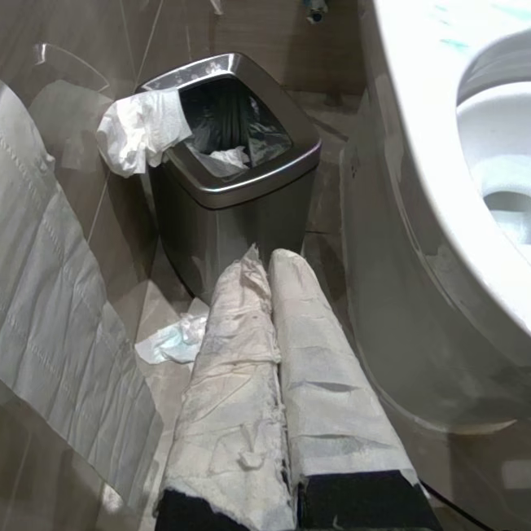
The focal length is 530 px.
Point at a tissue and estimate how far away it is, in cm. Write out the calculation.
Pixel: (143, 127)
Edge pixels: (98, 147), (185, 118)
Span in pixels = sqrt((185 - 98)**2 + (147 - 118)**2) = 92 px
Real span ~ 10.8 cm
Distance = focal length * real span / span in pixels = 530 * 10.8 / 92 = 62.2 cm
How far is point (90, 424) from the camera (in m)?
0.37
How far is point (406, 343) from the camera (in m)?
0.73
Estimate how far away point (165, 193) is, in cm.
69.5
